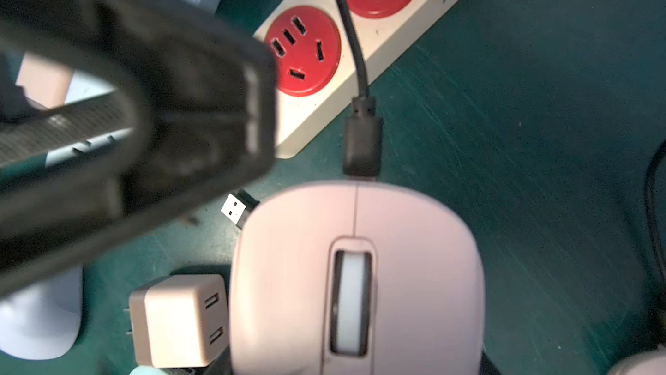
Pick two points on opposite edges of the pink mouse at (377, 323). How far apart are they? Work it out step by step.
Actual size ≈ 5.6 cm
Edges: (230, 323), (483, 323)
Apparent size = 483 - 230 = 253 px
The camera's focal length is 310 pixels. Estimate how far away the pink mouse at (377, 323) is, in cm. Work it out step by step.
Depth = focal length · actual size / apparent size = 310 · 5.6 / 253 = 6.9 cm
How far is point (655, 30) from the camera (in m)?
0.127
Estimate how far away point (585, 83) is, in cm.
13.4
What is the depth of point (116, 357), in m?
0.210
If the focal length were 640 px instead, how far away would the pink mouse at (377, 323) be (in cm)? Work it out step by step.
Depth = focal length · actual size / apparent size = 640 · 5.6 / 253 = 14.2 cm
